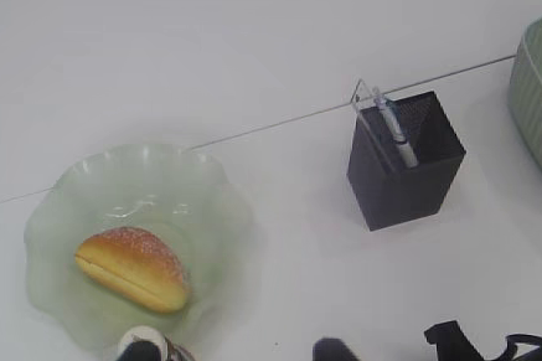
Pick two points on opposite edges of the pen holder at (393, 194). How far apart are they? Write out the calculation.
Actual size ≈ 10.9 cm
Edges: (349, 168), (458, 139)
Size in pixels = sqrt((458 - 349)^2 + (168 - 139)^2) = 113 px
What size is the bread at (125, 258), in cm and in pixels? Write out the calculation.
Actual size ≈ 10.7 cm
Edges: (88, 238), (189, 292)
Size in pixels = sqrt((189 - 88)^2 + (292 - 238)^2) = 115 px
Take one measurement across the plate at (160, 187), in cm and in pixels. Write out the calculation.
Actual size ≈ 20.3 cm
Edges: (26, 249), (241, 243)
Size in pixels = sqrt((241 - 26)^2 + (249 - 243)^2) = 215 px
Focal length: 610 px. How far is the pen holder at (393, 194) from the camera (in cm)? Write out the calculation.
Distance = focal length * actual size / size in pixels = 610 * 10.9 / 113 = 58.8 cm
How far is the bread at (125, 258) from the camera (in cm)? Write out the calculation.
Distance = focal length * actual size / size in pixels = 610 * 10.7 / 115 = 56.8 cm
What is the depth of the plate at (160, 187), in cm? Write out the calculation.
Distance = focal length * actual size / size in pixels = 610 * 20.3 / 215 = 57.6 cm
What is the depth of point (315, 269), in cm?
59.7
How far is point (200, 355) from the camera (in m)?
0.57
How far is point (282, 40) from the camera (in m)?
0.74
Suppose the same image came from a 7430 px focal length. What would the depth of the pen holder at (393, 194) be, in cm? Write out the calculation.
Distance = focal length * actual size / size in pixels = 7430 * 10.9 / 113 = 716.7 cm
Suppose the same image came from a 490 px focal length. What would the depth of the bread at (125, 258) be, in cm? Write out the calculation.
Distance = focal length * actual size / size in pixels = 490 * 10.7 / 115 = 45.6 cm
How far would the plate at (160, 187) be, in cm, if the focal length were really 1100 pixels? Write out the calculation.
Distance = focal length * actual size / size in pixels = 1100 * 20.3 / 215 = 103.9 cm
